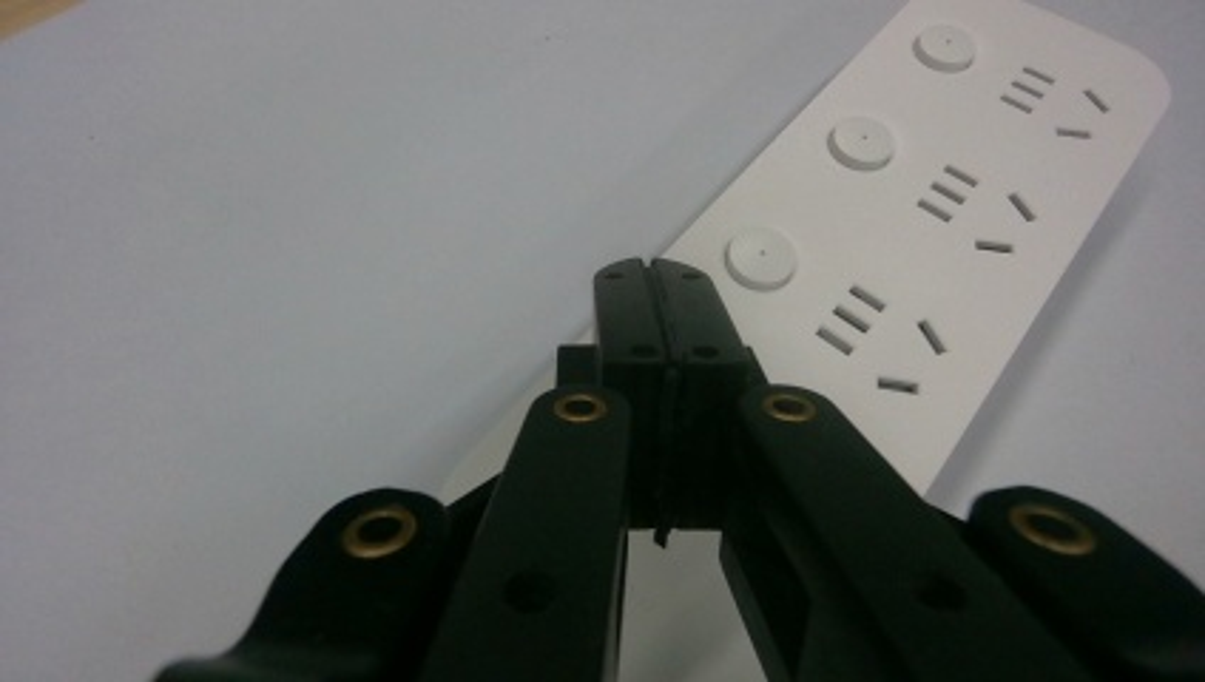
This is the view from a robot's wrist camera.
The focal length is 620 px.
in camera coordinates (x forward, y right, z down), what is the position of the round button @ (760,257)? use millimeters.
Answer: 131, 33, -18
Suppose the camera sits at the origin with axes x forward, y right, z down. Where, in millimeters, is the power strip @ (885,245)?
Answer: 133, 61, -21
